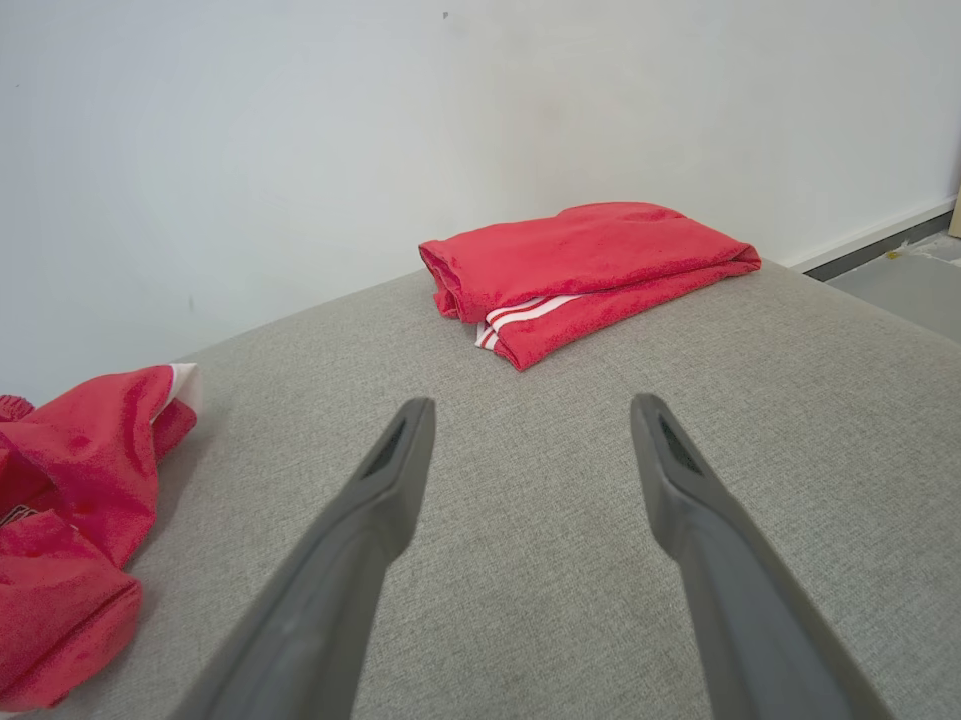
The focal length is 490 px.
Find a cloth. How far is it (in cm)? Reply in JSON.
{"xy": [543, 278], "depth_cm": 32.1}
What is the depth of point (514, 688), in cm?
16.1
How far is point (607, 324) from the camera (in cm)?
31.1
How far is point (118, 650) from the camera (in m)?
0.183
